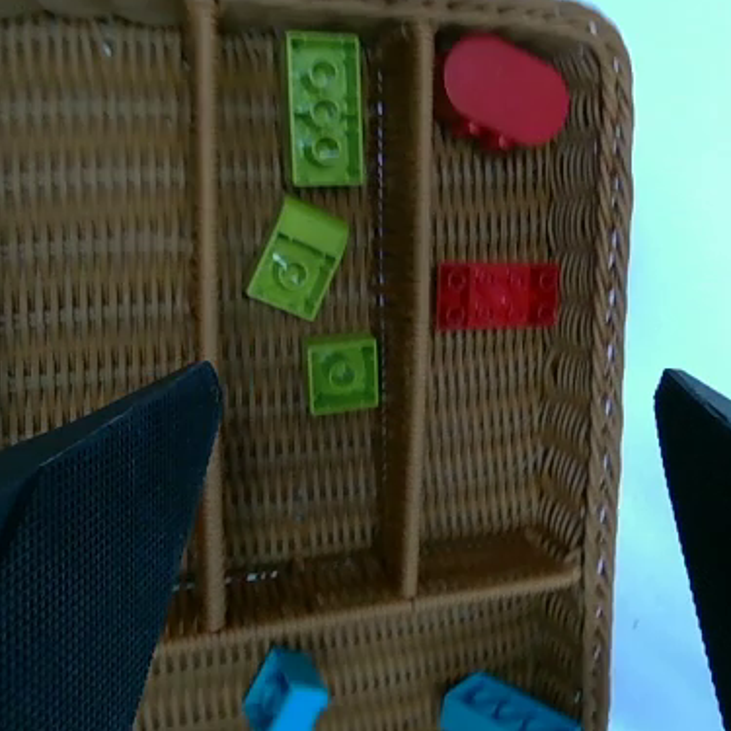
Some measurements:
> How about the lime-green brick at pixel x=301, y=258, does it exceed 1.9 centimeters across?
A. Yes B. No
A
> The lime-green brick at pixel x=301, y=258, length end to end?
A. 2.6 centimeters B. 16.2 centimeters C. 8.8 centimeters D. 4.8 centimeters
D
